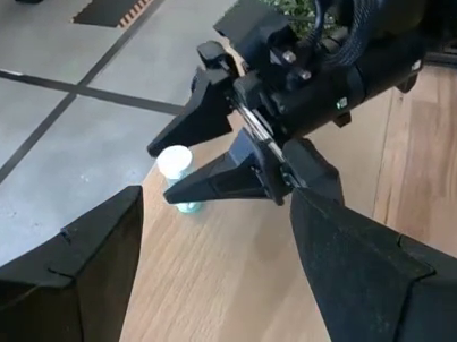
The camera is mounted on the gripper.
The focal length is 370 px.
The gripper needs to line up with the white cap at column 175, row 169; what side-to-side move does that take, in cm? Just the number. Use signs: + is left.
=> 2.2
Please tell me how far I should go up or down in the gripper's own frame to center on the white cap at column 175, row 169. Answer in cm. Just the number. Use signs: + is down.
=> 5.7
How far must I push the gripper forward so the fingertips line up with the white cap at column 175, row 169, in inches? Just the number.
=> 6.0
